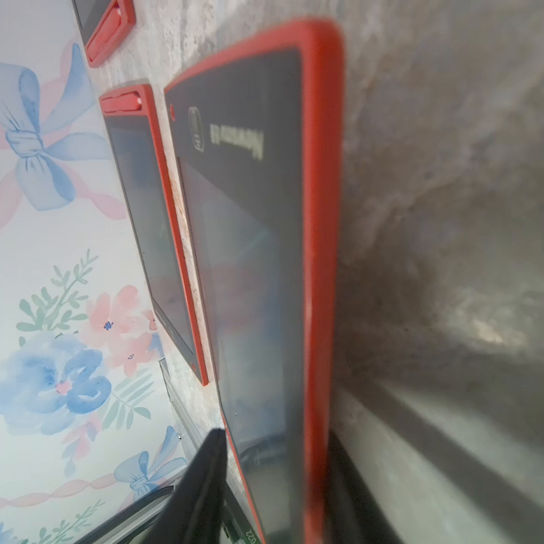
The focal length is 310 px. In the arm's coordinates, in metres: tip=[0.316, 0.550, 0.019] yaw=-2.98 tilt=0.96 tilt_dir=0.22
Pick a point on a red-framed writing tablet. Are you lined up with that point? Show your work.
Red-framed writing tablet: at (128, 103)
Spot straight below the gripper: (288, 440)
Offset right in the picture ≈ -0.216 m
Offset up in the picture ≈ 0.082 m
Picture right, in the arm's axes = (cos(yaw), sin(yaw)) = (cos(-2.98), sin(-2.98)) = (-0.987, -0.161)
Picture up, in the arm's axes = (-sin(yaw), cos(yaw)) = (0.161, -0.987)
Move = offset right × picture right + offset up × picture up = -0.216 × (-0.987, -0.161) + 0.082 × (0.161, -0.987) = (0.226, -0.046) m
Goal = tip + move = (0.316, 0.550) + (0.226, -0.046) = (0.542, 0.504) m
Length of the move = √(0.226² + (-0.046)²) = 0.231 m
Lined up (within 0.02 m)? 0.231 ≥ 0.02, so no
